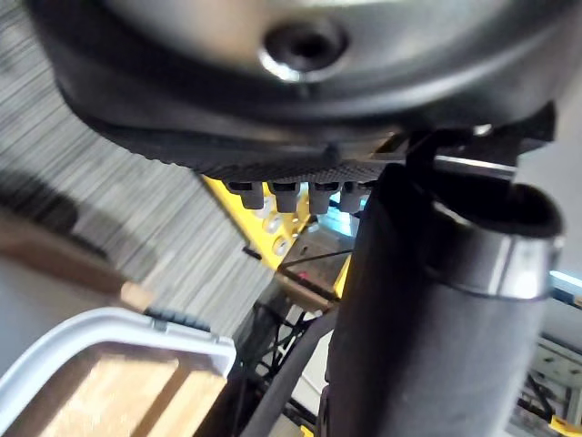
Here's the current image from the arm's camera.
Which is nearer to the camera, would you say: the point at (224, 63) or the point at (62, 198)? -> point at (224, 63)
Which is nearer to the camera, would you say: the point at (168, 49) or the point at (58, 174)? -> point at (168, 49)
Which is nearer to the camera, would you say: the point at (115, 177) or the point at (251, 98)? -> point at (251, 98)
